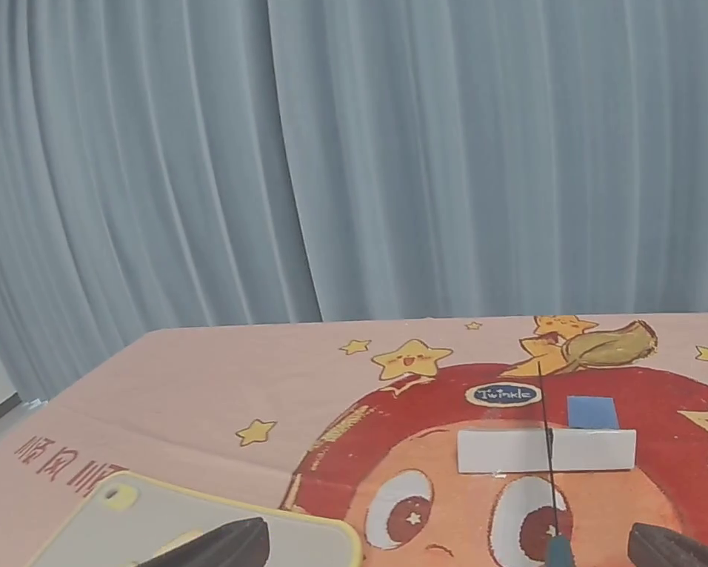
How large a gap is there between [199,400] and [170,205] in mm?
970

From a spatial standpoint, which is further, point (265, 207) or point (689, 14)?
point (265, 207)

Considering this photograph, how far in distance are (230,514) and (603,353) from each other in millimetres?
349

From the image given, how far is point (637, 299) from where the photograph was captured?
752 mm

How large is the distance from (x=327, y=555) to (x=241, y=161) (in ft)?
3.35

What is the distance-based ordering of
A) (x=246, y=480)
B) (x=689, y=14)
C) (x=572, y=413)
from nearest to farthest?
1. (x=572, y=413)
2. (x=246, y=480)
3. (x=689, y=14)

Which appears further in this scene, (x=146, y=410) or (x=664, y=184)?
(x=664, y=184)

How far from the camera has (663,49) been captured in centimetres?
56.3

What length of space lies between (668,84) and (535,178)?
0.36m

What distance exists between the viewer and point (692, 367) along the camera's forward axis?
0.825 feet

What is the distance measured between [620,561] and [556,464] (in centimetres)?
7.5

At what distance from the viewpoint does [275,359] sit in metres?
0.46

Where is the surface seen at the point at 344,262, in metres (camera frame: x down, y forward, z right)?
(-0.056, 1.031, -0.027)

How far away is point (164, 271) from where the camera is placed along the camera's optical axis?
134.7 centimetres

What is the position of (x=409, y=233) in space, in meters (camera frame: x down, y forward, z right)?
(-0.125, 0.957, 0.136)

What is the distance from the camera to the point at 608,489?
175mm

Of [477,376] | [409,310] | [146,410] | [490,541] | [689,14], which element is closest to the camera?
[490,541]

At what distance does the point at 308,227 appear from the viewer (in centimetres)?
100.1

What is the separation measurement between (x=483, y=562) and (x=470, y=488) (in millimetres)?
54

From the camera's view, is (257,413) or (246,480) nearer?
(246,480)

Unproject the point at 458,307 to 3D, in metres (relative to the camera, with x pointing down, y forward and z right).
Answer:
(0.061, 0.969, 0.268)

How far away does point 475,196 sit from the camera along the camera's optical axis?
849 millimetres

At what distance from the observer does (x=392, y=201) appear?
0.93 metres
